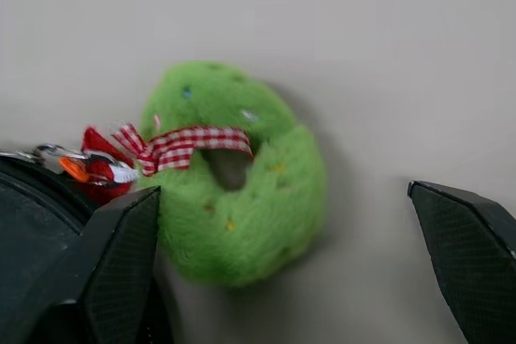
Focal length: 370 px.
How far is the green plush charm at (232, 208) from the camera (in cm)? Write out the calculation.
Real size ≈ 6.0 cm
Opposite edges: (232, 66), (232, 285)
Size in the image = 285 - 66 = 219 px
Depth = focal length × real size / size in the image = 370 × 6.0 / 219 = 10.1 cm
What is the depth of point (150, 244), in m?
0.084
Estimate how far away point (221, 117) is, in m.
0.103
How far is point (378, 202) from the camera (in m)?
0.104
